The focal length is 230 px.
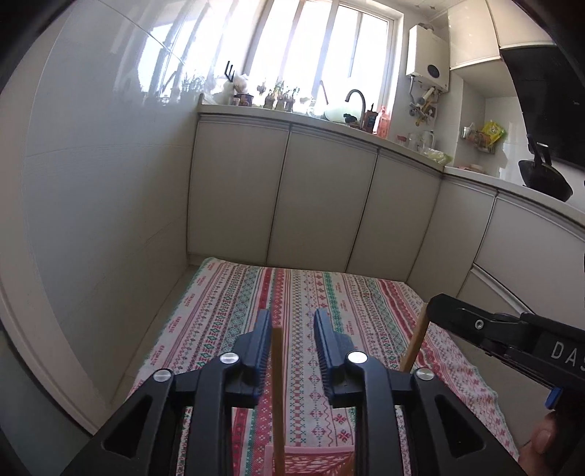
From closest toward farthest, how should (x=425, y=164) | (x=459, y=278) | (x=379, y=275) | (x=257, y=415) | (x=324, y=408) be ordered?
(x=257, y=415) < (x=324, y=408) < (x=459, y=278) < (x=425, y=164) < (x=379, y=275)

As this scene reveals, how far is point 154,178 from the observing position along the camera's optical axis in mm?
573

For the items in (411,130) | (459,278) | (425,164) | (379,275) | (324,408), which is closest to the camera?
(324,408)

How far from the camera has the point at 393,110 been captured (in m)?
1.250

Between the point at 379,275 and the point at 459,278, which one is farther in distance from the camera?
the point at 379,275

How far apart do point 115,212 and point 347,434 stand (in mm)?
630

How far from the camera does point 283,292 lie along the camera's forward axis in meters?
0.482

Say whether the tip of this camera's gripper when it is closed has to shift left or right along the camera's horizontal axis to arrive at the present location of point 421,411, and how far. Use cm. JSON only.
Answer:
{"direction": "right", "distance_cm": 4.1}

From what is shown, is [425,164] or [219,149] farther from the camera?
[425,164]

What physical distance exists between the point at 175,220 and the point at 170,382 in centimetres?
90.1

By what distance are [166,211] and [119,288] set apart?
0.361m

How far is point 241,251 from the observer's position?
3.433 ft

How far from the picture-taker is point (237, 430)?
0.197 meters

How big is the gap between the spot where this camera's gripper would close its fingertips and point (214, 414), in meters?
0.083

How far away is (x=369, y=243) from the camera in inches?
42.33

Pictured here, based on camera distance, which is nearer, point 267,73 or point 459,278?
point 459,278

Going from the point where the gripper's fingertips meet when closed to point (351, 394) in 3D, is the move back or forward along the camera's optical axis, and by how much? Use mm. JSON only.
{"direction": "back", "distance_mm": 63}

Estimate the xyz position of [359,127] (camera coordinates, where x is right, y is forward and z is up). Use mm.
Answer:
(405, 1190, 802)

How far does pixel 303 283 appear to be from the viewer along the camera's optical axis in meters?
0.533

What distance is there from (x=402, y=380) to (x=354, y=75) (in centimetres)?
186.9

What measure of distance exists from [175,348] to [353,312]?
353mm

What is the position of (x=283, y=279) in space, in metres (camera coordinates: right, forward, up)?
(-0.025, 0.528, -0.052)

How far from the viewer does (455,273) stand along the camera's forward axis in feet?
2.723

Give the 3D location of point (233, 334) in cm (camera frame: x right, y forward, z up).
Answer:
(-9.8, 34.6, -12.6)

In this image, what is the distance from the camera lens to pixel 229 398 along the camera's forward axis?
0.066 meters

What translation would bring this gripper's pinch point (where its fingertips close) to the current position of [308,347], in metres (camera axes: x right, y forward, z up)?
(0.024, 0.224, -0.115)

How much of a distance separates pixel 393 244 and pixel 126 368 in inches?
49.17
